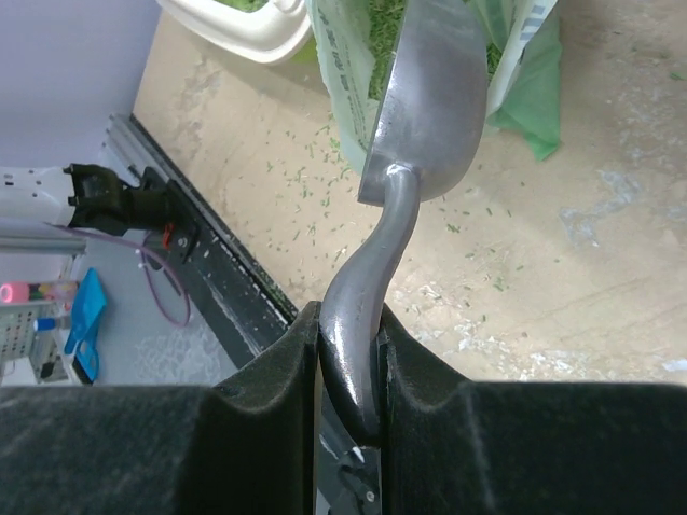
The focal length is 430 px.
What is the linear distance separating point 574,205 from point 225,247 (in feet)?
1.447

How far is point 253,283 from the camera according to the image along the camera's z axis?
554 millimetres

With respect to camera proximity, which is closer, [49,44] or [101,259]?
[49,44]

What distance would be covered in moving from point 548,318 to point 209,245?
46.5cm

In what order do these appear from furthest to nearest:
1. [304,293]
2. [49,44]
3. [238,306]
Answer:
[49,44]
[238,306]
[304,293]

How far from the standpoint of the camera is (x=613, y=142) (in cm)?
29.7

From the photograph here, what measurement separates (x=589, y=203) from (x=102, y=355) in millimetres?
899

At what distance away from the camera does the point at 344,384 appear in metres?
0.101

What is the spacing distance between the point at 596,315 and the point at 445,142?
0.757 ft

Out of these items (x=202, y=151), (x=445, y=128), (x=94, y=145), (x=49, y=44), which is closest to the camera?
(x=445, y=128)

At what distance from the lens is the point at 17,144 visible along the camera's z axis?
0.765 metres

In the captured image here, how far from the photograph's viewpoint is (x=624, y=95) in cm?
29.3

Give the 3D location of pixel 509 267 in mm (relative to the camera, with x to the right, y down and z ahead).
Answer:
(136, 8, 344)

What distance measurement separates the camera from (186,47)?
67.8 centimetres

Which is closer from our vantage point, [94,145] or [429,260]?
[429,260]

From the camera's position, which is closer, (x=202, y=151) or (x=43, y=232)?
(x=202, y=151)

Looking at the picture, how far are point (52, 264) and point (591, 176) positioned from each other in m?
1.032

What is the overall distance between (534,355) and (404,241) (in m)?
0.252

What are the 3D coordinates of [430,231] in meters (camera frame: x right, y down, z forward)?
(0.081, -0.024, 0.391)

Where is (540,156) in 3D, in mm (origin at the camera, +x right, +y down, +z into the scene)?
(154, -79, 328)

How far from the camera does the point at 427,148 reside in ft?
0.480

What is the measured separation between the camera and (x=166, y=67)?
71.8 centimetres

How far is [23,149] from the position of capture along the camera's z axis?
2.545 feet
